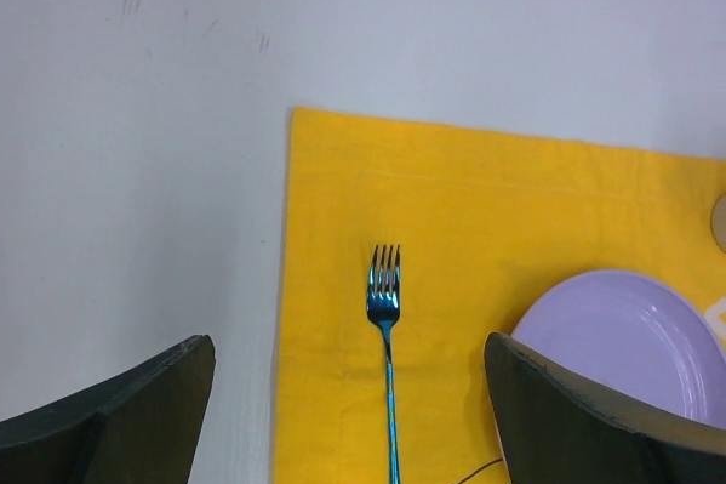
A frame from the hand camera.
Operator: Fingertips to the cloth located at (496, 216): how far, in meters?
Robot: 0.24 meters
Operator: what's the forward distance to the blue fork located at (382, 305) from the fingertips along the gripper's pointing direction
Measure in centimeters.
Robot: 12 centimeters
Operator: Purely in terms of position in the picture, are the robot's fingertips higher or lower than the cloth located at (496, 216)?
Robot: Lower
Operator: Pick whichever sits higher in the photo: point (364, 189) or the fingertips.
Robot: Point (364, 189)
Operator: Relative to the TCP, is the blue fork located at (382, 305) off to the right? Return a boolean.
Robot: True
